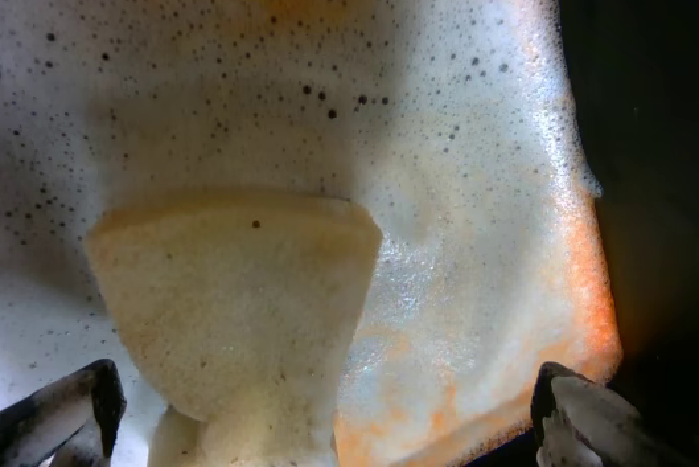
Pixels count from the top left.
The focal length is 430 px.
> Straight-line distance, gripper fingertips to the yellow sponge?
1.1 inches
